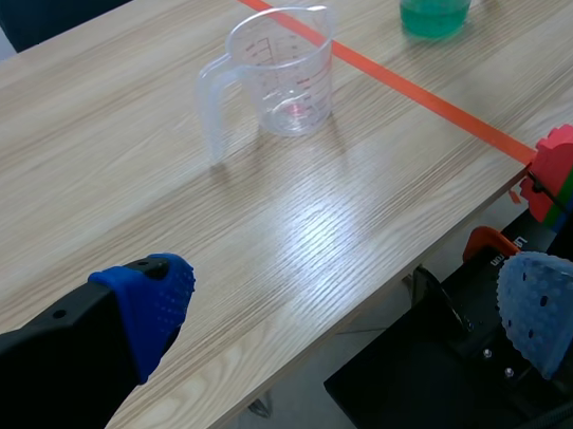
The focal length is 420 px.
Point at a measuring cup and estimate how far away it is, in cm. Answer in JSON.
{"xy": [278, 49], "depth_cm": 39.4}
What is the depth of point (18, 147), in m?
0.448
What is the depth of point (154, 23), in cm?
56.6
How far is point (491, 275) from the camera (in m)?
0.537
